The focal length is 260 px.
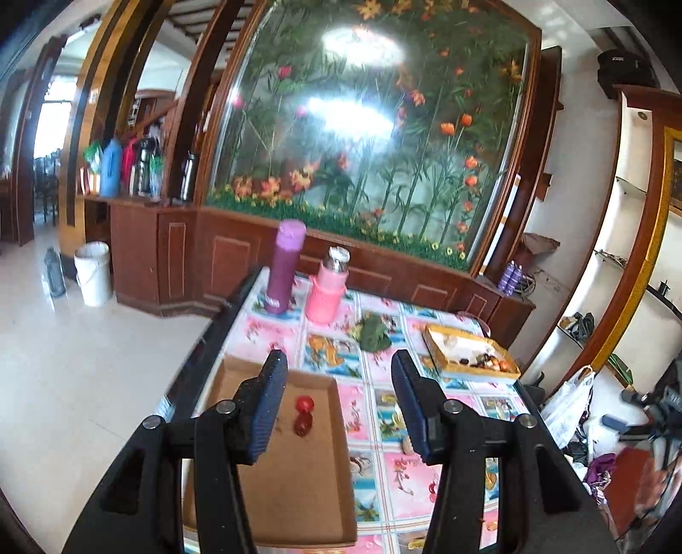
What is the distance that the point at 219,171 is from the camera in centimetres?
130.8

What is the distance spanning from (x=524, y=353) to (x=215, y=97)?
2644mm

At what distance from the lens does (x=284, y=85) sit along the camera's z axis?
3.579ft

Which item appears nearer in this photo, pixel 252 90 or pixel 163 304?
pixel 252 90

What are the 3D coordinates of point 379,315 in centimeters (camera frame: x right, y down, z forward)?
(11.5, 8.4, 75.2)

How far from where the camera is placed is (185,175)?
1.295 metres

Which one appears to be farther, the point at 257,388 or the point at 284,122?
the point at 284,122

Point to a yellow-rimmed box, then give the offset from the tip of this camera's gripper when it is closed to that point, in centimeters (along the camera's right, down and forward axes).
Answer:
(471, 352), offset (41.1, 16.9, 59.7)

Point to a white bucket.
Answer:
(93, 273)

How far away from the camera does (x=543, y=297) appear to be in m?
1.516

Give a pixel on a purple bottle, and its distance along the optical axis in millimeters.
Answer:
(284,266), 583 millimeters

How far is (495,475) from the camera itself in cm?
33.6

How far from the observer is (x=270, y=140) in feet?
4.094

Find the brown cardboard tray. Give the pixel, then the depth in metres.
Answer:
(307, 477), 0.294 metres

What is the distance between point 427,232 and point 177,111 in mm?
1721

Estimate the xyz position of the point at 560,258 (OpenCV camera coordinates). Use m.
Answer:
(1.599, -0.206, 1.394)

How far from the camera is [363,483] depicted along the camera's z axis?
0.308m

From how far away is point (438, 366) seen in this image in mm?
599

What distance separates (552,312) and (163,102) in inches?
135.85

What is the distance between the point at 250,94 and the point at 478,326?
62.57 inches

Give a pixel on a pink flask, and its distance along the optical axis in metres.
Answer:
[328, 286], 0.606 metres
